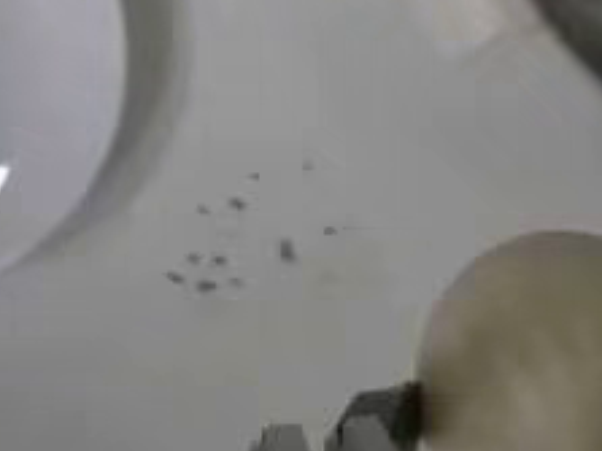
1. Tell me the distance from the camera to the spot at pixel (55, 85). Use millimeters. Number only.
521
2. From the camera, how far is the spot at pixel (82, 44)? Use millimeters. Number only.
503
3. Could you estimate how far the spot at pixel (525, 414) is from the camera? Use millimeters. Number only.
224
